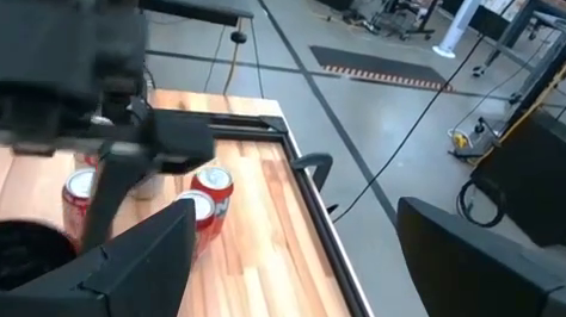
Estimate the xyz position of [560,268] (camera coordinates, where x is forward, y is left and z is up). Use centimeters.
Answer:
(6.7, -4.7, -1.9)

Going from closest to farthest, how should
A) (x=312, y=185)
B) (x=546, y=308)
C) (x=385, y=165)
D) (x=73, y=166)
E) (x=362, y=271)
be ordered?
(x=546, y=308), (x=73, y=166), (x=312, y=185), (x=362, y=271), (x=385, y=165)

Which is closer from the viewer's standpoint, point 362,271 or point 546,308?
point 546,308

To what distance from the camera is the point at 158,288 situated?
3.09 inches

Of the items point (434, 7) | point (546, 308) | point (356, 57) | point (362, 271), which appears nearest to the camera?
point (546, 308)

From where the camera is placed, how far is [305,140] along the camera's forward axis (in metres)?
2.484

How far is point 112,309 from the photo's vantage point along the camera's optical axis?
0.200 feet

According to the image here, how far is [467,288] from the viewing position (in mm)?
78

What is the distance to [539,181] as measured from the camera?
2245 millimetres

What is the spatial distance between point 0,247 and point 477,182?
266.6 cm

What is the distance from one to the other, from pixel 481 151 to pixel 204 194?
2.855 metres

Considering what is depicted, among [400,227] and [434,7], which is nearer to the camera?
[400,227]

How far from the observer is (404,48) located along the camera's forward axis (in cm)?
448.6

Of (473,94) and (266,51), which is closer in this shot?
(266,51)

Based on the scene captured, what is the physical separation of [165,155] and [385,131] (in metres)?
2.779

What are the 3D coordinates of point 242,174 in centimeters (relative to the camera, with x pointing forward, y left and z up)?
(78.8, 8.2, -3.2)

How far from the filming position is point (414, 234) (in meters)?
0.098

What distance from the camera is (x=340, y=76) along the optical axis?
3397 mm

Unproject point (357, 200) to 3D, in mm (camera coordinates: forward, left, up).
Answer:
(2149, -406, -230)

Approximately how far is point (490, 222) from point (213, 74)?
2.027 meters

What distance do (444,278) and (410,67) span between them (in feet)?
14.038

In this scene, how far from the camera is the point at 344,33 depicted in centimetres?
429.0
